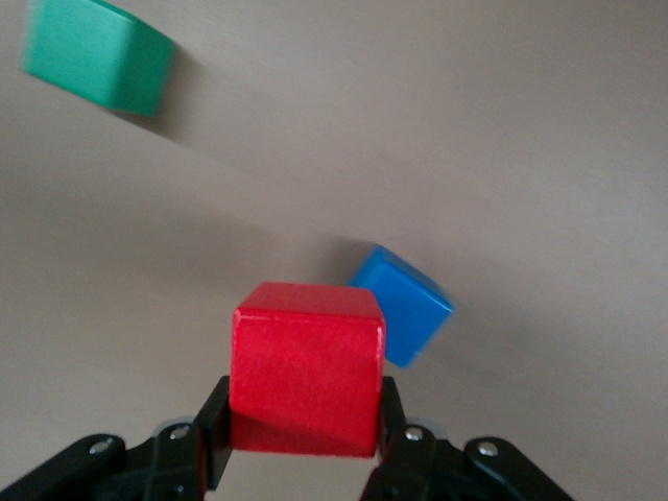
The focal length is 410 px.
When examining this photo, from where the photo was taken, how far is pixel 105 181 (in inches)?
10.48

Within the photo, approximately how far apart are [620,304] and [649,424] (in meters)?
0.10

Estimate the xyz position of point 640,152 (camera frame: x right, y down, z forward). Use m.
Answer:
(0.191, -0.063, 0.252)

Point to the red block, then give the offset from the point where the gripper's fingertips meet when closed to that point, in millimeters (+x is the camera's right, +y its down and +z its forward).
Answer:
[305, 367], offset (0, -21, -30)

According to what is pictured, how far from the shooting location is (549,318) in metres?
0.28

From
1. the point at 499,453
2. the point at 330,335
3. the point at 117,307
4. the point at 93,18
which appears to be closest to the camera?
the point at 499,453

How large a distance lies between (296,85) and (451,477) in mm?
224

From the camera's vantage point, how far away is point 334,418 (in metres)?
0.13

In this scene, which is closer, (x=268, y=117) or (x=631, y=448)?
(x=268, y=117)

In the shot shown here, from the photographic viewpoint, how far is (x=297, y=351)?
133 millimetres

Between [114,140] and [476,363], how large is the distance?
0.29 meters

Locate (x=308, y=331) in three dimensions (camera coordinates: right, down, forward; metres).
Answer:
(-0.009, 0.026, 0.133)

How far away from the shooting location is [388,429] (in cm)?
12.0

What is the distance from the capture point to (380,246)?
0.868 feet

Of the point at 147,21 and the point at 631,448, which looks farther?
the point at 631,448

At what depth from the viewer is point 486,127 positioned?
25.1 centimetres

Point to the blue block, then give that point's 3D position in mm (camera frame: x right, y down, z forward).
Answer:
[402,303], at (37, 29, 228)

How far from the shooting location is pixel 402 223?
0.27 metres

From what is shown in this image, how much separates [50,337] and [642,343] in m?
0.42
